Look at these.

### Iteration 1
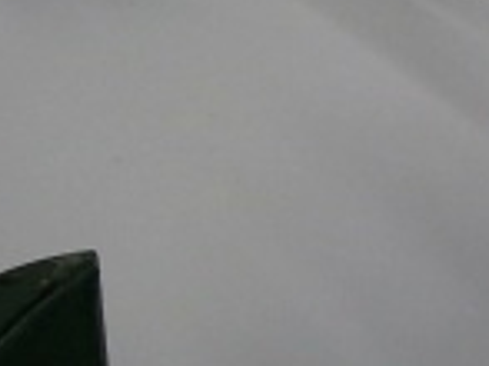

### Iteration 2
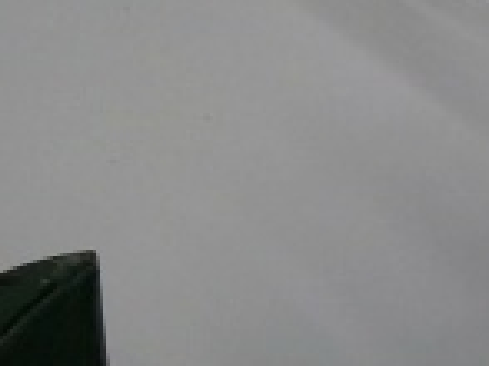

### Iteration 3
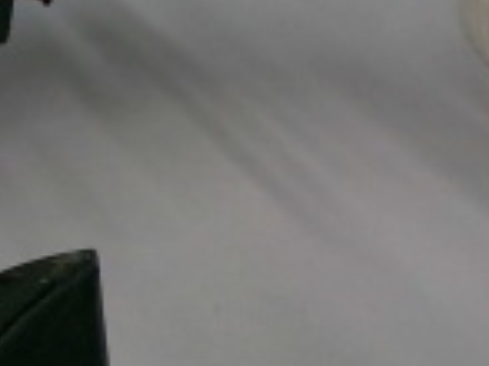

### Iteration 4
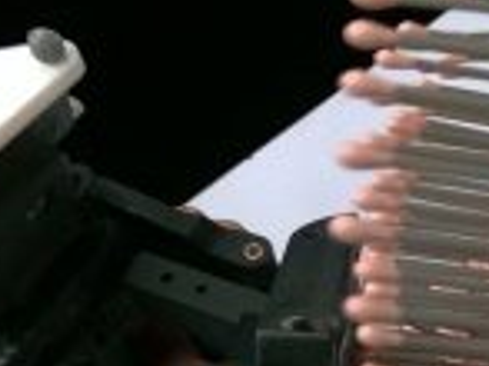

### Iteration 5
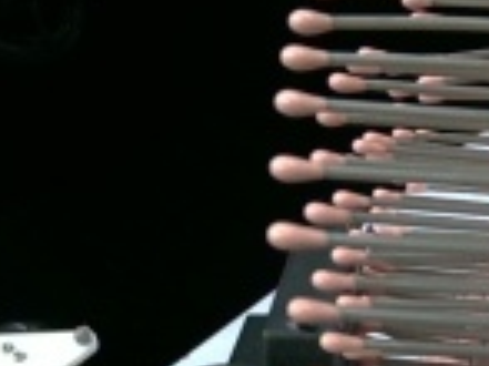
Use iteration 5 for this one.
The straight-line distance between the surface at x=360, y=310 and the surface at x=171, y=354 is 109 cm.
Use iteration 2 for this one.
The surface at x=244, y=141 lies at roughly 21 cm from the camera.
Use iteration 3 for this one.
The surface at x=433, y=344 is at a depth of 19 cm.
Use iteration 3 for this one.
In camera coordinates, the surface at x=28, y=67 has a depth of 33 cm.
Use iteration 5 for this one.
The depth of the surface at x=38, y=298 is 108 cm.
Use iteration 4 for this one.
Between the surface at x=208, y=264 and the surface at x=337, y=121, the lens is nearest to the surface at x=208, y=264.
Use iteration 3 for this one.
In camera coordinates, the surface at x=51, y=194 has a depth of 27 cm.
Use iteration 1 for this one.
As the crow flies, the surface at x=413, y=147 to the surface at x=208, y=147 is 6 cm.
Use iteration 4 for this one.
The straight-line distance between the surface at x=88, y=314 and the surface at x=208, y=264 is 3 cm.
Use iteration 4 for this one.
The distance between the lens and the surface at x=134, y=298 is 19 cm.
